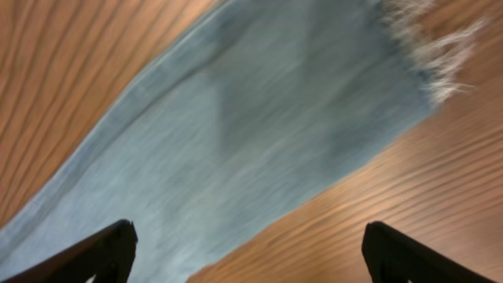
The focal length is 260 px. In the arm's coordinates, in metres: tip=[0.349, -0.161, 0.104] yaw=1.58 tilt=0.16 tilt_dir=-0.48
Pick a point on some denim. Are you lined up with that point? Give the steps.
Denim: pixel (281, 93)
Going straight down, the gripper lands at: (261, 107)
Gap right in the image ≈ 0.014 m
Gap up in the image ≈ 0.012 m
Image right, in the arm's axes = (cos(yaw), sin(yaw)) = (cos(1.58), sin(1.58)) = (-0.009, 1.000)
Image up, in the arm's axes = (-sin(yaw), cos(yaw)) = (-1.000, -0.009)
Move = gap right * image right + gap up * image up = 0.014 * (-0.009, 1.000) + 0.012 * (-1.000, -0.009) = (-0.012, 0.014) m
New position = tip + move = (0.349, -0.161) + (-0.012, 0.014) = (0.337, -0.147) m
Distance to move = sqrt((-0.012)^2 + 0.014^2) = 0.018 m
Lined up (within 0.02 m)? 0.018 < 0.02, so yes
